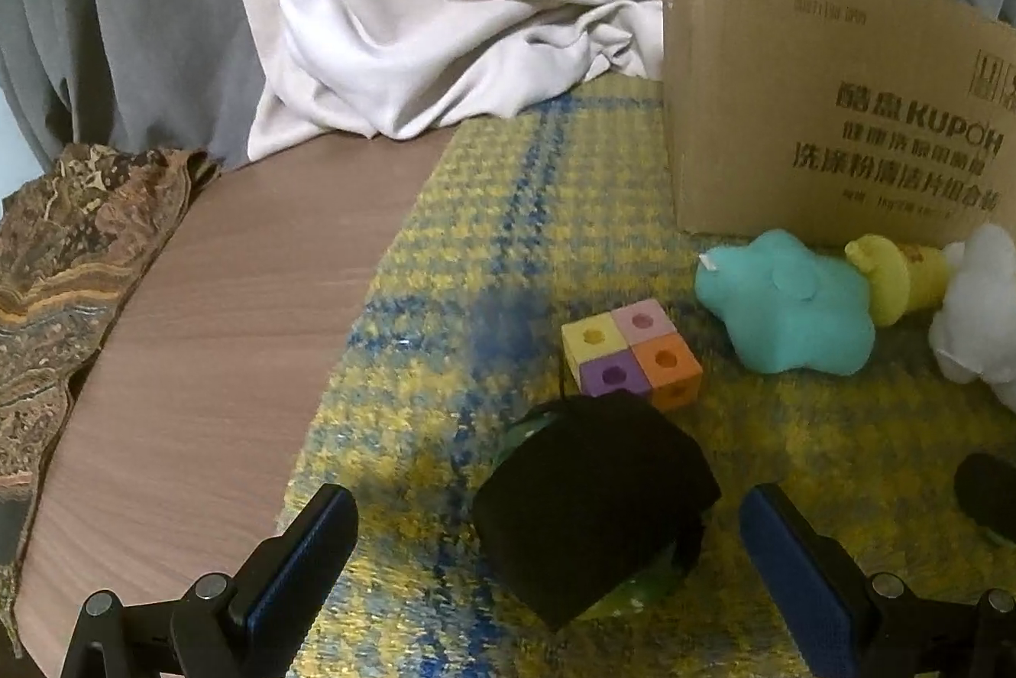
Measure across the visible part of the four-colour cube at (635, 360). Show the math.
Physical span ≈ 4.3 cm
Endpoints: (574, 379), (687, 346)
Span in pixels = √((687 - 574)² + (379 - 346)²) = 118 px
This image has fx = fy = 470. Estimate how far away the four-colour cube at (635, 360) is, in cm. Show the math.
Distance from the camera = focal length × physical span / span in pixels = 470 × 4.3 / 118 = 17.1 cm
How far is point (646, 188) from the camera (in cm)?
26.8
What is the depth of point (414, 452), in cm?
17.0
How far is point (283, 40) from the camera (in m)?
0.352
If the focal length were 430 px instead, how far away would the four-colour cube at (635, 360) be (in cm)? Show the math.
Distance from the camera = focal length × physical span / span in pixels = 430 × 4.3 / 118 = 15.7 cm
